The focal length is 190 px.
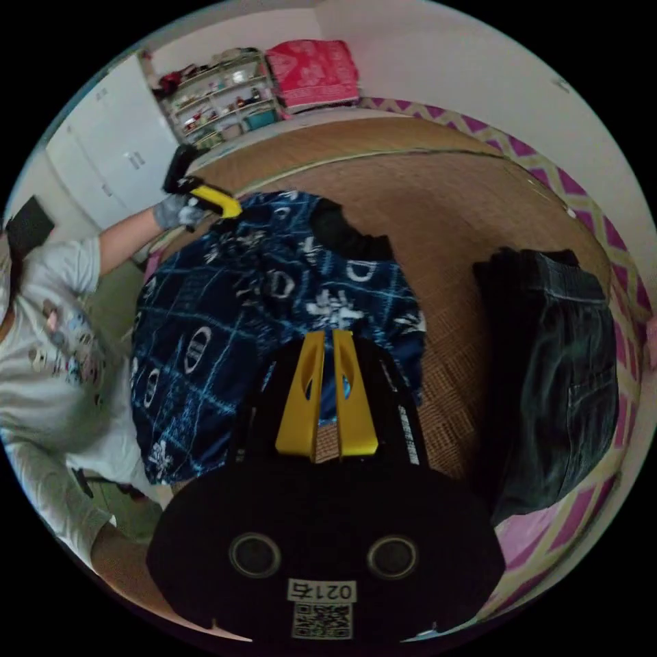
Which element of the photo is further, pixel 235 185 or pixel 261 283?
pixel 235 185

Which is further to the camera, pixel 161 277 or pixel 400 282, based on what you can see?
pixel 161 277

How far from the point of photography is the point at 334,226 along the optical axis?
1.095 feet

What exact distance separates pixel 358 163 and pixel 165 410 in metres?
0.81

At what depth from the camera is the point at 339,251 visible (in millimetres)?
304

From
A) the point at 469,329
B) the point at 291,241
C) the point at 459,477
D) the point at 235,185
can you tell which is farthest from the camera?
the point at 235,185

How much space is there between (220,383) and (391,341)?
0.24 metres

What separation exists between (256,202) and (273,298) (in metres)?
0.33

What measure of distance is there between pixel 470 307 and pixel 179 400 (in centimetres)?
48.8

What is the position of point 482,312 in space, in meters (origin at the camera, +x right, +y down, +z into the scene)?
(0.238, -0.034, 0.244)

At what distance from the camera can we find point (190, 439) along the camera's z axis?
0.724 feet

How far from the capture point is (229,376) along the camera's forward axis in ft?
0.82

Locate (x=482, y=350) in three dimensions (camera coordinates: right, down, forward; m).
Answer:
(0.216, 0.023, 0.222)

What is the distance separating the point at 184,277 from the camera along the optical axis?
360 mm

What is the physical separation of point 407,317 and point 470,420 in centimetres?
16.0

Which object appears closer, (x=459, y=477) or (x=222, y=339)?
(x=459, y=477)

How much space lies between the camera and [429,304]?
0.858 feet

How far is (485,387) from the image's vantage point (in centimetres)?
20.3

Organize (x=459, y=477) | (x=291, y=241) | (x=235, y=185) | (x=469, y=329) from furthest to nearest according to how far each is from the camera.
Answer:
1. (x=235, y=185)
2. (x=291, y=241)
3. (x=469, y=329)
4. (x=459, y=477)

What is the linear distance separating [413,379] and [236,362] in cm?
24.1

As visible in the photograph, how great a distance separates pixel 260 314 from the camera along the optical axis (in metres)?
0.28

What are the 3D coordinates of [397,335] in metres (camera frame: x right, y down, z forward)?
(0.085, 0.001, 0.236)

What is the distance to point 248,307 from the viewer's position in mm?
289
